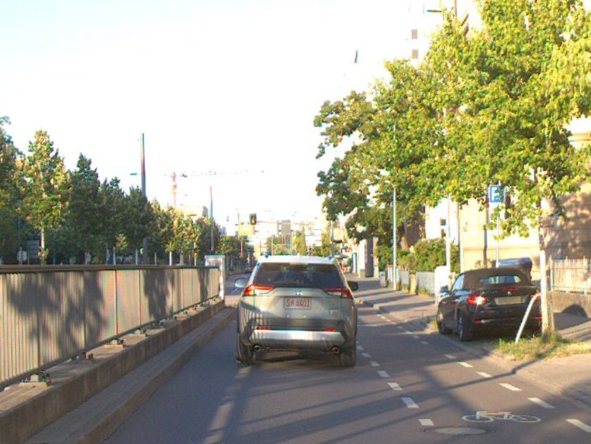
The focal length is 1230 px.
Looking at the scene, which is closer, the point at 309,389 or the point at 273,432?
the point at 273,432

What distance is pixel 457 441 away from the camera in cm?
1071

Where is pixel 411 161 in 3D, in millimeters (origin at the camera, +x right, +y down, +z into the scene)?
(3060, -1510, 32530)

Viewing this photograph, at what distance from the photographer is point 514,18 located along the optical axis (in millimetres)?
21598

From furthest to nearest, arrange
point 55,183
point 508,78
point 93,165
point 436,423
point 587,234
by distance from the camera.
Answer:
point 93,165 > point 55,183 > point 587,234 > point 508,78 > point 436,423

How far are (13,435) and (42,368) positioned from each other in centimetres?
189

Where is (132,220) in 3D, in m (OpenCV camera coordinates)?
(-8.91, -0.08, 67.53)

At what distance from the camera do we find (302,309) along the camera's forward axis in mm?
17822

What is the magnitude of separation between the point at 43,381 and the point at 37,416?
91 centimetres

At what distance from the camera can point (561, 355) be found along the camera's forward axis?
64.5 ft

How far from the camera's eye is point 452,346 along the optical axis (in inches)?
956

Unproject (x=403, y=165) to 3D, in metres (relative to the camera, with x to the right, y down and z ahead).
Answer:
(2.81, -1.38, 31.92)

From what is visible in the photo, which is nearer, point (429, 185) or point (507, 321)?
point (507, 321)

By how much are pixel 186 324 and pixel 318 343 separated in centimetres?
631

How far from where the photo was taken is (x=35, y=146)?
47070 millimetres

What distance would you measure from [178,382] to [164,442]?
523cm

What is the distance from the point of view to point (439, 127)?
30.6 m

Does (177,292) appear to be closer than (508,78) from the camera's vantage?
No

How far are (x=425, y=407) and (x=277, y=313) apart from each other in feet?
16.2

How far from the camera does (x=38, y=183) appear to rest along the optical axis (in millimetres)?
46816

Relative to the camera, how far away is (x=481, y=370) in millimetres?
18265

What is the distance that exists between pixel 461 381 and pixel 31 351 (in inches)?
288

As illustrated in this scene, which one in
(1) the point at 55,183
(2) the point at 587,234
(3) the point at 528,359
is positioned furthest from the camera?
(1) the point at 55,183
